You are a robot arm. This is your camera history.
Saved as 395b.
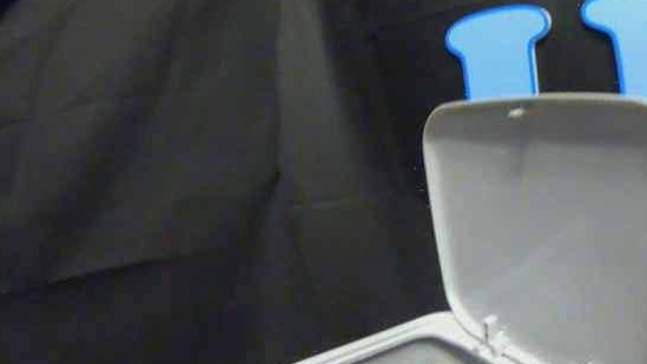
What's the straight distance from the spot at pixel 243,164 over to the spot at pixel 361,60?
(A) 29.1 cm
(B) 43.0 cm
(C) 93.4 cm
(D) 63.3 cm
(A)
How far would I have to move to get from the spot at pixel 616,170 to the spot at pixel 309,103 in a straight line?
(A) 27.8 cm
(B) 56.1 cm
(B)
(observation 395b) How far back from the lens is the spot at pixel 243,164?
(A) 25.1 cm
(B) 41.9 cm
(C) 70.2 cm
(C)
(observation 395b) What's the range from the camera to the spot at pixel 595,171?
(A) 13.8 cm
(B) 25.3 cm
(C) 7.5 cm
(A)
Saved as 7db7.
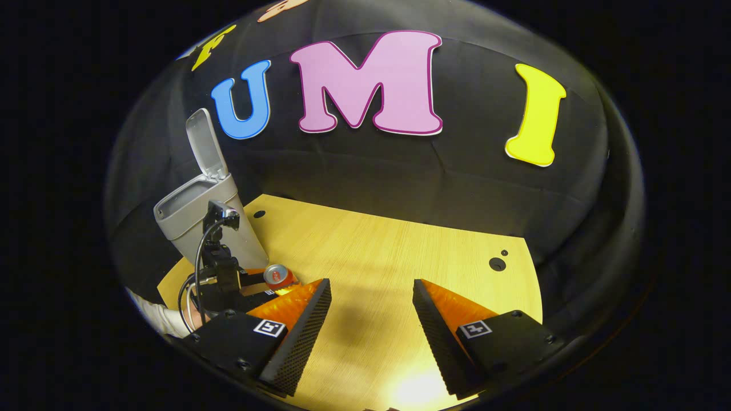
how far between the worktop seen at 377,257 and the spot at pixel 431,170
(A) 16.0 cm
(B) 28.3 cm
(B)
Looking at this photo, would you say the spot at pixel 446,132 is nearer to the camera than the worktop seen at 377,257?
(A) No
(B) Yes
(B)
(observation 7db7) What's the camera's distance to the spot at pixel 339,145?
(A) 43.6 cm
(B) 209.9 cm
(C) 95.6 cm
(A)
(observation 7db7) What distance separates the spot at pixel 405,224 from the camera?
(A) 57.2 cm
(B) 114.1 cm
(A)
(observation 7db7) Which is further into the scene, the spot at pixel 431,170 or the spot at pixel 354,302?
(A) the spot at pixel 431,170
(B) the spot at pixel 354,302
(A)
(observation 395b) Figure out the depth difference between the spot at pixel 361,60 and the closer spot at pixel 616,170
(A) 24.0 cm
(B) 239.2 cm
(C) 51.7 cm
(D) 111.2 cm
(C)
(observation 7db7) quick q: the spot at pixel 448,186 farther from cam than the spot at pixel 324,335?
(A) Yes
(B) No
(A)
